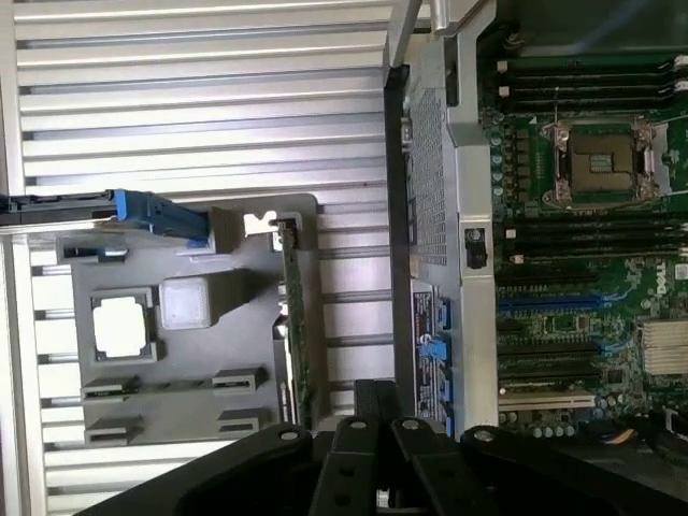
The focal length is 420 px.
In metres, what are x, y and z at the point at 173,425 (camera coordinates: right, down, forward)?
(-0.146, 0.140, 0.363)

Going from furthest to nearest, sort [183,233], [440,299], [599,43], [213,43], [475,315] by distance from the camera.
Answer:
[213,43], [599,43], [183,233], [440,299], [475,315]

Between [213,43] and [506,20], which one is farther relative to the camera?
[213,43]

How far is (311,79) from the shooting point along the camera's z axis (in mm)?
372

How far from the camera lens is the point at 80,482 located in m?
0.378

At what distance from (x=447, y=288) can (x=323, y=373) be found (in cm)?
17.9

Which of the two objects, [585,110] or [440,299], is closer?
[440,299]

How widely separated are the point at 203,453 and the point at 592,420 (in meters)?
0.336

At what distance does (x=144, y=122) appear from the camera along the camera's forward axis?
14.77 inches

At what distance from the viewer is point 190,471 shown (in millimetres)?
86

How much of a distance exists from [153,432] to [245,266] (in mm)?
165

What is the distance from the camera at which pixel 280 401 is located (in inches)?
11.69

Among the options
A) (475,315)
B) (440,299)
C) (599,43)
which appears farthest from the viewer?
(599,43)

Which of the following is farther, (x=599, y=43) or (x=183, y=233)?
(x=599, y=43)

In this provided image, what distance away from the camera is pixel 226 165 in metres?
0.375

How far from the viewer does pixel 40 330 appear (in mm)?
375

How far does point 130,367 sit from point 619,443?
0.407m

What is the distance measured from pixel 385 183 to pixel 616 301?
22.1 centimetres

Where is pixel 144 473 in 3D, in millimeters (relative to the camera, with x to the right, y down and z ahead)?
(-178, 189, 376)

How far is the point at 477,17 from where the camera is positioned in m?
0.218

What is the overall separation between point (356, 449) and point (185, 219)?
235mm

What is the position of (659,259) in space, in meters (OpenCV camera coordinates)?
(0.268, -0.003, 0.355)

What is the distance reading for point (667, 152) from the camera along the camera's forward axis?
13.92 inches
